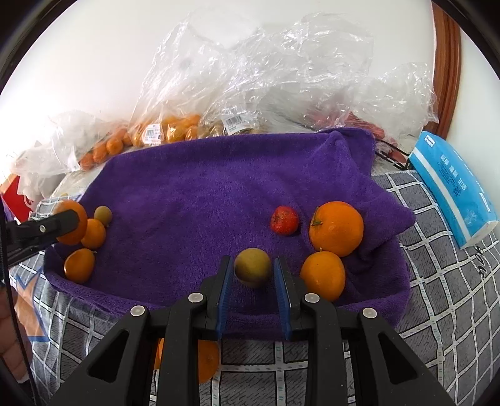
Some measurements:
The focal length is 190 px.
- Which one's further back, the yellow-green fruit @ (252, 266) or the small red fruit @ (284, 220)? Use a full sentence.
- Between the yellow-green fruit @ (252, 266) and the small red fruit @ (284, 220), the one lying at greater depth is the small red fruit.
- Planning a pinch grasp on the small red fruit @ (284, 220): how wide is it? Use a full sentence.
- The width of the small red fruit @ (284, 220) is 2.4 centimeters.
